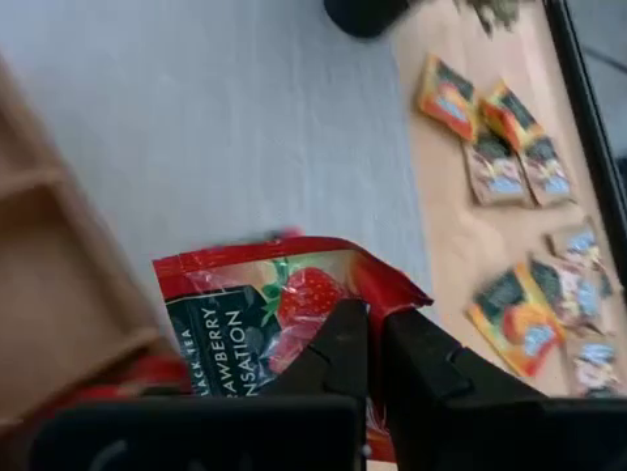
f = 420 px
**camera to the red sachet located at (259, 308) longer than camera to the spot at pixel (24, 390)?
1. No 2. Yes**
1. No

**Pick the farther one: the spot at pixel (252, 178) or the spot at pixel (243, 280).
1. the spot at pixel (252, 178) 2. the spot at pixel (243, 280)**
1. the spot at pixel (252, 178)

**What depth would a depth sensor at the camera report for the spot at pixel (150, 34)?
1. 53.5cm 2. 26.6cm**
2. 26.6cm

